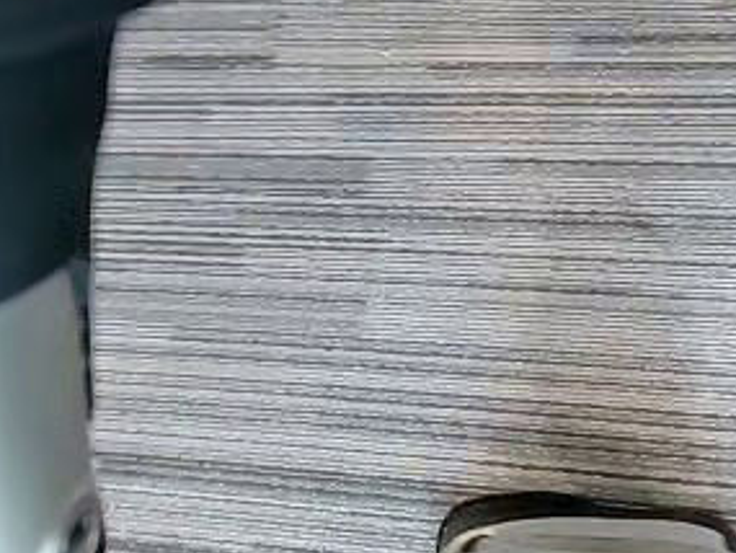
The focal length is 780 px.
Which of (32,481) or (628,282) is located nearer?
(32,481)

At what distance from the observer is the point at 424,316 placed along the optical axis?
1.863 ft

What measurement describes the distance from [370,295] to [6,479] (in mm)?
502

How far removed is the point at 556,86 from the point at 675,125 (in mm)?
88

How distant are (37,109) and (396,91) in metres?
0.553

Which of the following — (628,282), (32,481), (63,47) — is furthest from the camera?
(628,282)

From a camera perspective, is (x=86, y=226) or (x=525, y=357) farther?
(x=525, y=357)

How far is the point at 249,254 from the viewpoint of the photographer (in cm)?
59.9

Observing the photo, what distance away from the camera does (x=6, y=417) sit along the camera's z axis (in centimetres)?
7.3

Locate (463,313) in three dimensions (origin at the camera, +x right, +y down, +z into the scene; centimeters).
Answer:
(6.8, 2.5, 56.3)

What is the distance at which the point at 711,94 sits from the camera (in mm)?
547

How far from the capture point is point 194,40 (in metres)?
0.636

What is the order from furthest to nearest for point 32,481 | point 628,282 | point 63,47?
point 628,282, point 32,481, point 63,47

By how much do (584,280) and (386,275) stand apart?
0.462ft

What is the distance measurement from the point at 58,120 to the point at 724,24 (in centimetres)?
59.1

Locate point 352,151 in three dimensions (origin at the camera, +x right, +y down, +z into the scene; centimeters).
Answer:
(-1.2, -9.7, 59.5)

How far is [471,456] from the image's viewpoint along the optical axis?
1.800 feet

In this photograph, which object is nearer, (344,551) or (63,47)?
(63,47)

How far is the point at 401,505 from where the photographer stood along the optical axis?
1.812 feet

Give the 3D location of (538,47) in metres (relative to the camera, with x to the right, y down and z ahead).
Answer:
(0.130, -0.174, 0.576)

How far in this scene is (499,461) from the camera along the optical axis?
544mm

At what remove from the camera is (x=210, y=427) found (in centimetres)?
58.5

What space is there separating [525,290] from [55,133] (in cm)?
51.3
